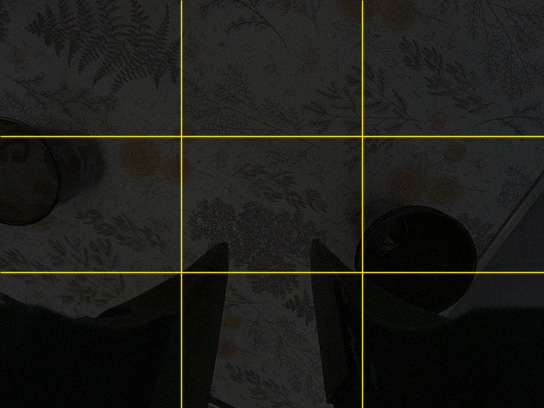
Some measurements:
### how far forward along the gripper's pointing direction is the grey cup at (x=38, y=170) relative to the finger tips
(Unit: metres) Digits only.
0.176

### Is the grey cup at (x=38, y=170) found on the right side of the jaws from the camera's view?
no

